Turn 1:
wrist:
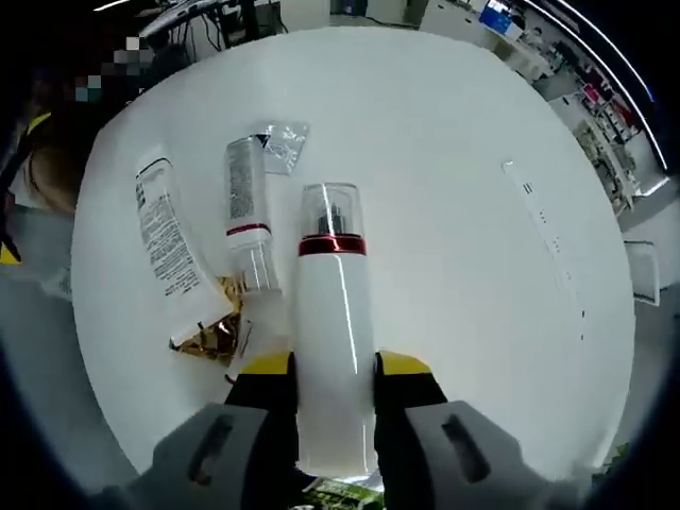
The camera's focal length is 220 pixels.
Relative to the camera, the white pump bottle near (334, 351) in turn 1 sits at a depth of 9.0 cm.
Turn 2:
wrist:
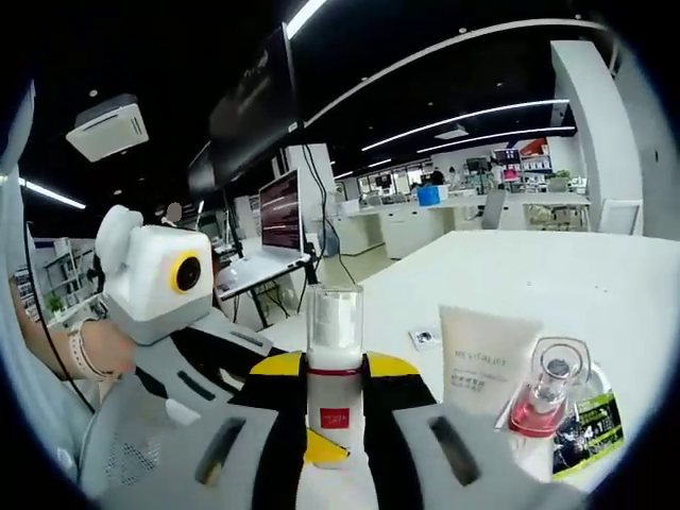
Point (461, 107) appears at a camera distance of 312.5 cm.
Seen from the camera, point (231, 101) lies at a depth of 56.2 cm.
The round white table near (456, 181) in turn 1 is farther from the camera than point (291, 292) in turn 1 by 3.5 cm.
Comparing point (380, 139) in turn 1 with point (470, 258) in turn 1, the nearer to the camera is point (470, 258) in turn 1.
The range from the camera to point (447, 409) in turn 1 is 5.5 cm.
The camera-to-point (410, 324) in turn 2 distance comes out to 40.6 cm.
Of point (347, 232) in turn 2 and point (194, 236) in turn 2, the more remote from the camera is point (347, 232) in turn 2.
